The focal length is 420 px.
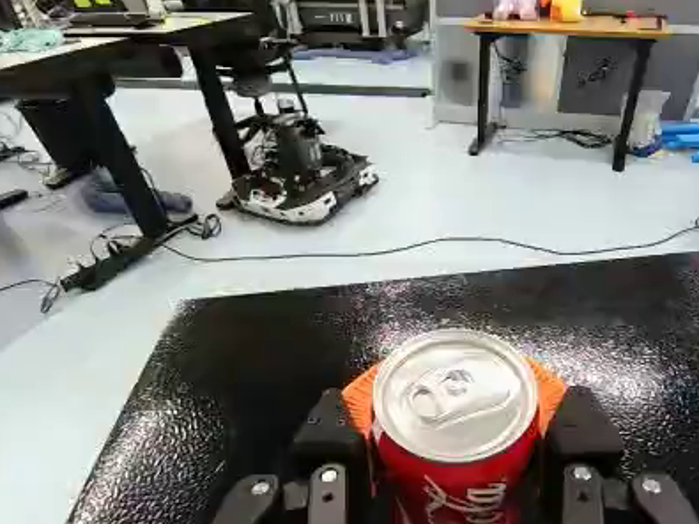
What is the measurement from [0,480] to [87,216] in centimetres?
153.6

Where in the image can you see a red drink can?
[462, 519]

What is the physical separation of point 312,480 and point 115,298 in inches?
76.03

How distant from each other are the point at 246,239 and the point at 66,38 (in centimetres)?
89.3

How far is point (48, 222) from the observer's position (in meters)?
2.503

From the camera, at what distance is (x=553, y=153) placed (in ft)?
8.333

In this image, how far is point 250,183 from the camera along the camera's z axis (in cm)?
228.5

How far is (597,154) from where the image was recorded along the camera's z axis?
2.448 metres

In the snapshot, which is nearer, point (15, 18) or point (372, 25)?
point (15, 18)

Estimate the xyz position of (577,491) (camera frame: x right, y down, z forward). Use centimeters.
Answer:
(6.3, 6.4, 10.2)

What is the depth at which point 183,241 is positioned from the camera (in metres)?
2.145

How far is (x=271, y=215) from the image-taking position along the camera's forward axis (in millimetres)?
2130

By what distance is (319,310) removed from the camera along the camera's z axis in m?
0.337

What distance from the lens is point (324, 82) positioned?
4302 millimetres

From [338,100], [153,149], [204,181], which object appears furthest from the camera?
[338,100]

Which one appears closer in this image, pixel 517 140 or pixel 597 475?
pixel 597 475

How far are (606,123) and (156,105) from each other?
364.5cm

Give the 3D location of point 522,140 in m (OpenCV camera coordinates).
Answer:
(1.170, -0.832, 2.756)
